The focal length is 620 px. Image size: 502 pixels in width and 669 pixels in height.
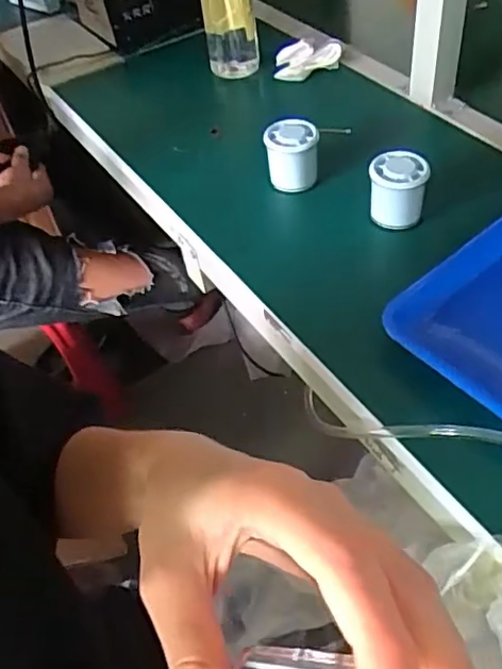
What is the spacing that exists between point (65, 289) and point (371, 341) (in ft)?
2.037

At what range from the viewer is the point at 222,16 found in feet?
2.644

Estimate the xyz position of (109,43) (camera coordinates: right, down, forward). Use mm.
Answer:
(-219, -454, 959)

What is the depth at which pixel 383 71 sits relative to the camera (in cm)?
82.4

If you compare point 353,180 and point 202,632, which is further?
point 353,180

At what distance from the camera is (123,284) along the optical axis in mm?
1022

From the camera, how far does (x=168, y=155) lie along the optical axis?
0.752m

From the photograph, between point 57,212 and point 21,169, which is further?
point 57,212

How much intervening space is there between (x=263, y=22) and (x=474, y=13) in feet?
1.326

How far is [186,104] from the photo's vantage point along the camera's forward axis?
2.733 feet

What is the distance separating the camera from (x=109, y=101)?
33.12 inches

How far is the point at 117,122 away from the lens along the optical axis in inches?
31.90

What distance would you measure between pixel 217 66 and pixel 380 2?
0.533m

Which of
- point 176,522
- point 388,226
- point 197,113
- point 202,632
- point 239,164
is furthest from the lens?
point 197,113

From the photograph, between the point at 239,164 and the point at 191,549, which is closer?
the point at 191,549

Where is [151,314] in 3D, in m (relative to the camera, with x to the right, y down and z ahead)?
(-0.233, -0.051, 1.483)

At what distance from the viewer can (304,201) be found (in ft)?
2.178

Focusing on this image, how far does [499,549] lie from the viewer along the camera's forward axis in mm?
411

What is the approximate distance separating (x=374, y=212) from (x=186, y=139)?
277 millimetres

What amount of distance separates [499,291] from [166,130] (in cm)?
46.4

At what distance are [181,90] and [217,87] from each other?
52mm

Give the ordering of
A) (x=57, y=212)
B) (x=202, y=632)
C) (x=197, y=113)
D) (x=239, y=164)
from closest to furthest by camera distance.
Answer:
(x=202, y=632) → (x=239, y=164) → (x=197, y=113) → (x=57, y=212)

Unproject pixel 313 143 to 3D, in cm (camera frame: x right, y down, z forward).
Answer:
(6.6, -20.2, 63.8)
